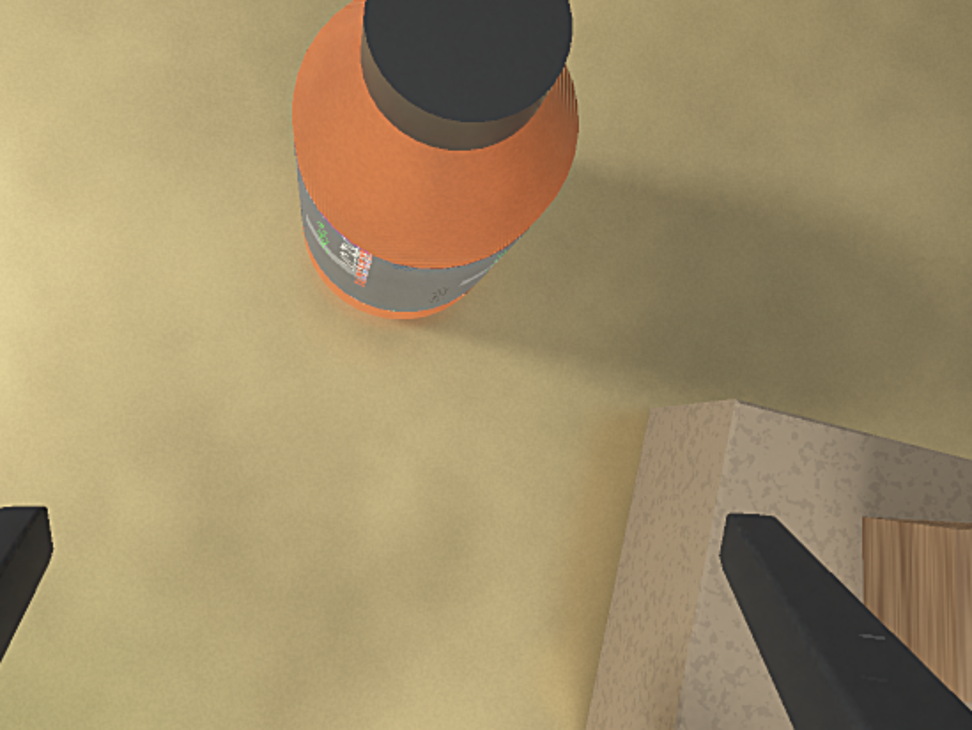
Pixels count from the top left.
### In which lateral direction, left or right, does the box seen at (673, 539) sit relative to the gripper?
That's right.

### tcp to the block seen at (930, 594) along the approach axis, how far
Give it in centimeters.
4.3 centimeters from the fingertips.

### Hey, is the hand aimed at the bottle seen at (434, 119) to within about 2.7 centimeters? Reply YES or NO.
NO.

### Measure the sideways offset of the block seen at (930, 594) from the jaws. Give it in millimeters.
About 100 millimeters right.

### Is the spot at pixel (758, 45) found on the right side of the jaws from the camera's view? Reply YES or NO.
YES.

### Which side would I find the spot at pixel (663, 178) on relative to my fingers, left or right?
Looks like right.

